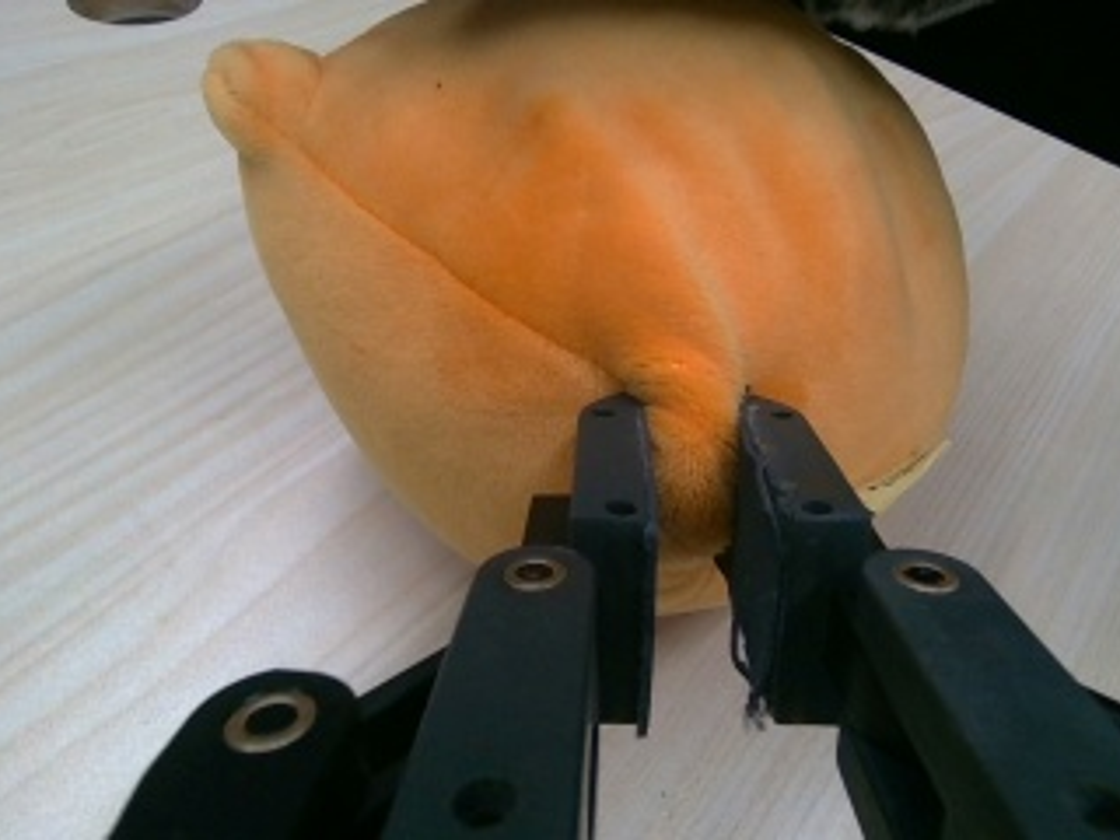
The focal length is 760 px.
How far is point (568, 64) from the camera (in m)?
0.094
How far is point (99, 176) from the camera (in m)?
0.238
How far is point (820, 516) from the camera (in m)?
0.075
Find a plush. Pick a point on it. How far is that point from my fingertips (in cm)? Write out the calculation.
Where the fingertips would meet: at (684, 470), depth ≈ 11.4 cm
Plush: at (596, 197), depth ≈ 9.0 cm
Forward = object depth − fingertip depth = 9.0 − 11.4 = -2.4 cm
Right of the fingertips ≈ -1.2 cm
Down from the fingertips ≈ -3.4 cm
Distance = √(forward² + right² + down²) = √((-2.4)² + (-1.2)² + (-3.4)²) = 4.3 cm
